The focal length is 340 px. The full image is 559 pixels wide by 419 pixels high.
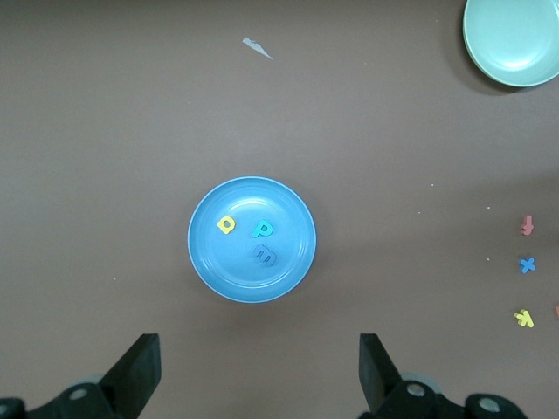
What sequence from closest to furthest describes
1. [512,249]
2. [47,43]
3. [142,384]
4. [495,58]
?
1. [142,384]
2. [47,43]
3. [495,58]
4. [512,249]

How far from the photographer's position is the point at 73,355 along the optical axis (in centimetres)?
54.4

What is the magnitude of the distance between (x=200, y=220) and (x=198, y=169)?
0.081m

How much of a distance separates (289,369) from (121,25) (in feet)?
2.002

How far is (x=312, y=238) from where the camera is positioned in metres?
0.531

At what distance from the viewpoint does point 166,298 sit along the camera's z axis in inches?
21.53

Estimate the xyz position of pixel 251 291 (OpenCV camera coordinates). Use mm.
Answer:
(-49, 125, 539)

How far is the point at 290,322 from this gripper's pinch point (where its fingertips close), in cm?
41.6

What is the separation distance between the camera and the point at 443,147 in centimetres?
55.7

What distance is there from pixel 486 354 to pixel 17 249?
0.800m

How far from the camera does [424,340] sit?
0.579 m

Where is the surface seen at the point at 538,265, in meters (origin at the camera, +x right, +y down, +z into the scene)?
(0.445, 0.091, 0.583)

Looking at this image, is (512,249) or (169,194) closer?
(169,194)

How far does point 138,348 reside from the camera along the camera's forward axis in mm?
133

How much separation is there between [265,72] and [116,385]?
1.653 ft

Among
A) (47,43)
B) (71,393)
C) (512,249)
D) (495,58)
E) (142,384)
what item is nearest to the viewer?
(71,393)

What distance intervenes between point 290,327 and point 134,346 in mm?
455

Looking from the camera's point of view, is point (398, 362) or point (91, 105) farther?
point (398, 362)

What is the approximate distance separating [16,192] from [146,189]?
19.9 cm

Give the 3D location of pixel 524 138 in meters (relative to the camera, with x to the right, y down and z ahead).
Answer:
(0.408, -0.126, 0.564)

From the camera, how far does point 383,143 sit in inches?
21.68

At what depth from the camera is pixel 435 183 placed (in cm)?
56.1

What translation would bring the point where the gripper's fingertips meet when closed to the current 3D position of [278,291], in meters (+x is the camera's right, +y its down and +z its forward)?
(0.004, 0.061, 0.372)

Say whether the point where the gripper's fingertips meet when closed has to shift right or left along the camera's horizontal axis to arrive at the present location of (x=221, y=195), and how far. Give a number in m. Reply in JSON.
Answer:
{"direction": "left", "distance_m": 0.084}

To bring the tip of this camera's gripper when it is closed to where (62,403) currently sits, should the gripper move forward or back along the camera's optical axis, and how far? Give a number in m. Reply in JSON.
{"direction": "back", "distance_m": 0.065}

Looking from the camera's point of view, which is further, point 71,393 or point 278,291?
point 278,291

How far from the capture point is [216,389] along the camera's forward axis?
563 millimetres
